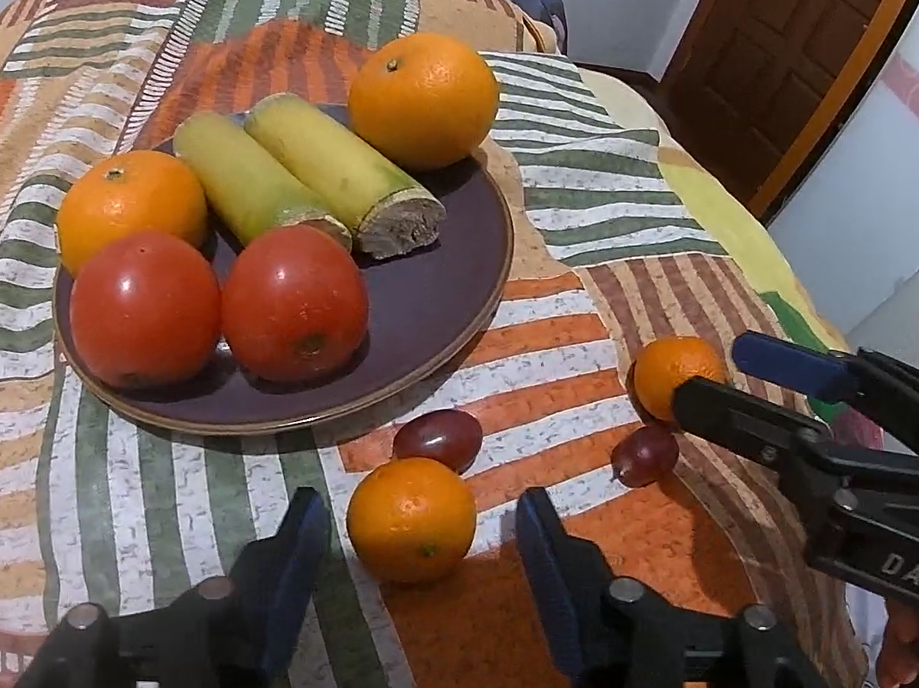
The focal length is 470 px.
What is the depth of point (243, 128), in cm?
19.2
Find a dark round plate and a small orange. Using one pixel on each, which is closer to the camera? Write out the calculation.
Dark round plate: at (432, 298), depth: about 16.8 cm
Small orange: at (412, 515), depth: about 11.2 cm
Depths: 11.2 < 16.8
Closer to the camera: small orange
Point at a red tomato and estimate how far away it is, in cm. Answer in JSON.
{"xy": [148, 298], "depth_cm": 10.9}
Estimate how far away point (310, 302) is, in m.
0.121
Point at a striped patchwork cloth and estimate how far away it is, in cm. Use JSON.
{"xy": [50, 474], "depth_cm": 11.7}
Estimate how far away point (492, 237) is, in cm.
17.8
